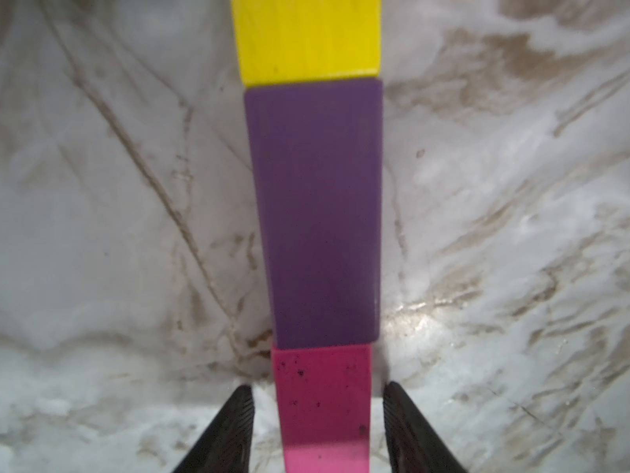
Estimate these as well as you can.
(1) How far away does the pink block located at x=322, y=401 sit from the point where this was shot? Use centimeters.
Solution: roughly 7.7 cm
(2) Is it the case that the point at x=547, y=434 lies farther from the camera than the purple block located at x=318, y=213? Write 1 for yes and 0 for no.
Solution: 1
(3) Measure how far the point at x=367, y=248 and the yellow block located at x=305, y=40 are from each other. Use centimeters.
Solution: roughly 4.3 cm
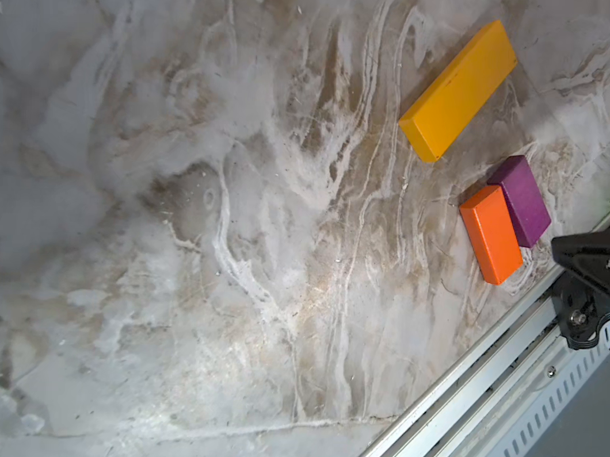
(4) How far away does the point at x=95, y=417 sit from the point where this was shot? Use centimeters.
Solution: roughly 18.9 cm
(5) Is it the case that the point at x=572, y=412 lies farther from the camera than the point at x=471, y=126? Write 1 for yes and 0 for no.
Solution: 1
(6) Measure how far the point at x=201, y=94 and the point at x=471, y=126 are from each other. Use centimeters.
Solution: roughly 16.6 cm
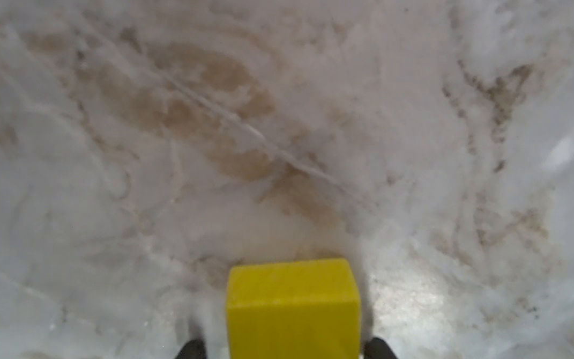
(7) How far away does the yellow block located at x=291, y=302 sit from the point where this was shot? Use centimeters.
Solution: roughly 7.8 cm
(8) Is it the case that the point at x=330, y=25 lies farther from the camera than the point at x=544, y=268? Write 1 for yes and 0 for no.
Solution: 0
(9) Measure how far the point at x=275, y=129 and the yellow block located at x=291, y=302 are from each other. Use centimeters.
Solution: roughly 3.4 cm
